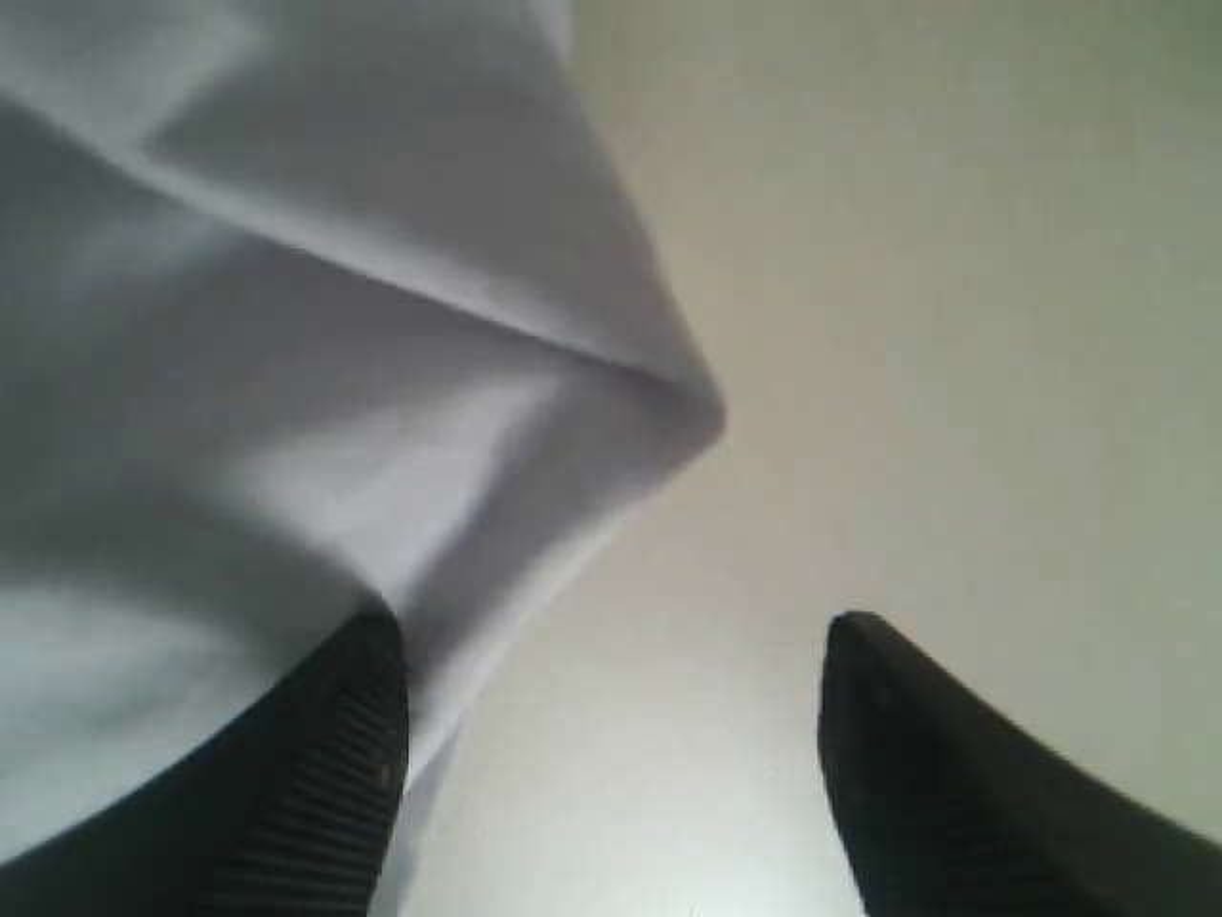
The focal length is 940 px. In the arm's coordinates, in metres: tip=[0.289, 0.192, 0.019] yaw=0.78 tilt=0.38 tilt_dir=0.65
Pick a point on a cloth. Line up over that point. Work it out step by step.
Cloth: at (346, 339)
Spot straight below the gripper: (548, 573)
Offset right in the picture ~ -0.026 m
Offset up in the picture ~ 0.040 m
Picture right, in the arm's axes = (cos(yaw), sin(yaw)) = (cos(0.78), sin(0.78)) = (0.711, 0.703)
Picture up, in the arm's axes = (-sin(yaw), cos(yaw)) = (-0.703, 0.711)
Move = offset right * picture right + offset up * picture up = -0.026 * (0.711, 0.703) + 0.040 * (-0.703, 0.711) = (-0.047, 0.010) m
Target = tip + move = (0.289, 0.192) + (-0.047, 0.010) = (0.242, 0.202) m
Length of the move = sqrt((-0.047)**2 + 0.010**2) = 0.048 m
Already lined up (within 0.02 m)? 0.048 >= 0.02, so no
